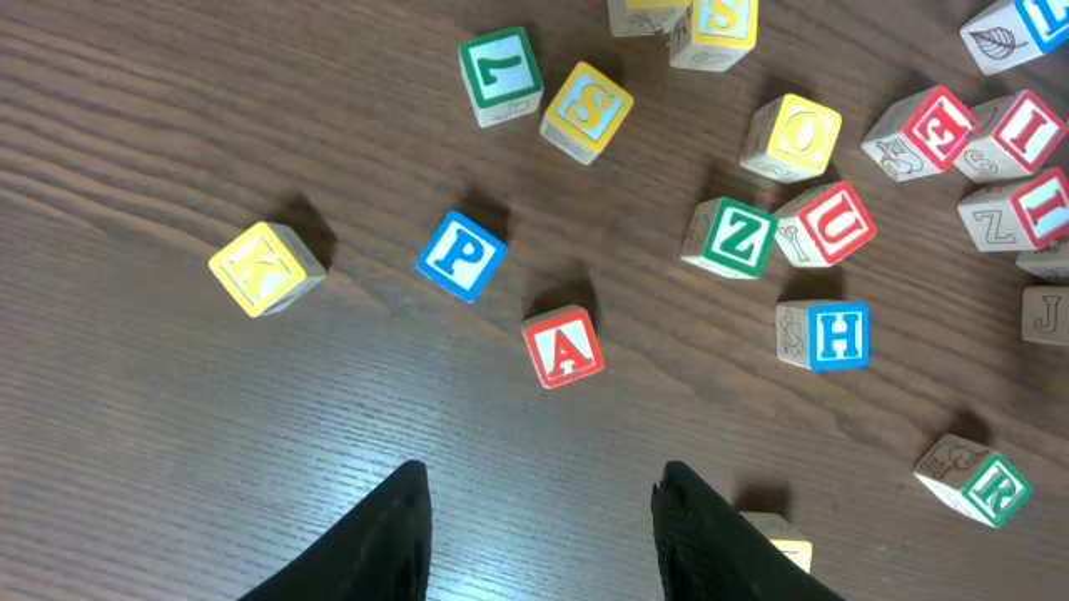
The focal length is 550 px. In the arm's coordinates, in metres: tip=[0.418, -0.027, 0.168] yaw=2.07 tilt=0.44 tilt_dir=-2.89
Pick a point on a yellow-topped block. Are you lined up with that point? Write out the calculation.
Yellow-topped block: pixel (269, 269)
Going straight down, the gripper lands at: (495, 358)
Gap right in the picture ≈ -0.096 m
Gap up in the picture ≈ 0.042 m
Picture right, in the arm's axes = (cos(yaw), sin(yaw)) = (cos(2.07), sin(2.07)) = (-0.479, 0.878)
Picture up, in the arm's axes = (-sin(yaw), cos(yaw)) = (-0.878, -0.479)
Move = gap right × picture right + gap up × picture up = -0.096 × (-0.479, 0.878) + 0.042 × (-0.878, -0.479) = (0.009, -0.104) m
New position = tip + move = (0.418, -0.027) + (0.009, -0.104) = (0.427, -0.131) m
Distance to move = √(0.009² + (-0.104)²) = 0.104 m
Lined up (within 0.02 m)? 0.104 ≥ 0.02, so no
